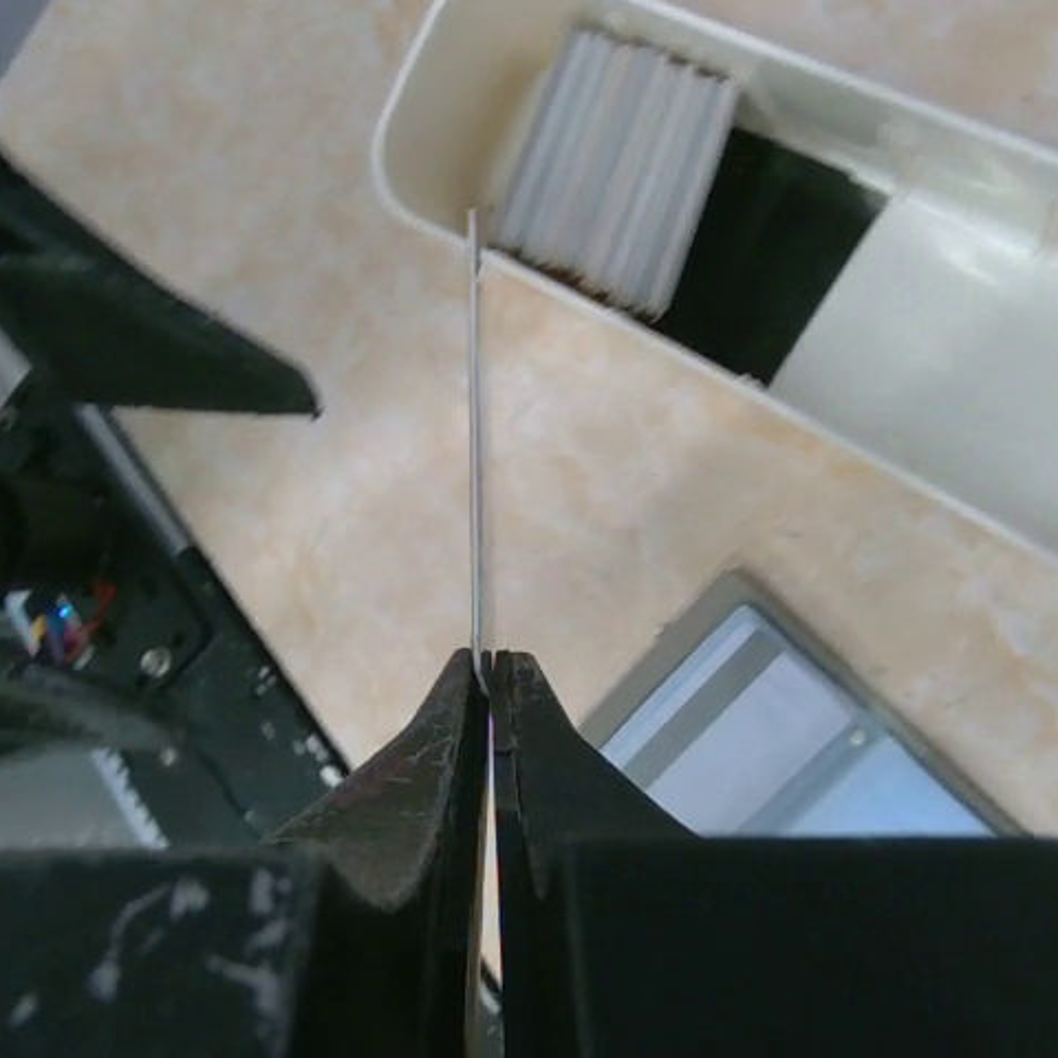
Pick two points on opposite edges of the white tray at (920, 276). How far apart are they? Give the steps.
Physical span ≈ 12.1 cm
Endpoints: (855, 451), (977, 124)
Span in the image = sqrt((977 - 855)^2 + (451 - 124)^2) = 349 px
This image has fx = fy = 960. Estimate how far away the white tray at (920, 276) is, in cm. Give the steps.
Depth = focal length * physical span / span in the image = 960 * 12.1 / 349 = 33.3 cm
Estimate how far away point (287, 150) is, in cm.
47.9
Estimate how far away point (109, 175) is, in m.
0.532
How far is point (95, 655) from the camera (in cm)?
52.2
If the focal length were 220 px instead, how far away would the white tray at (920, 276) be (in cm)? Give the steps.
Depth = focal length * physical span / span in the image = 220 * 12.1 / 349 = 7.6 cm
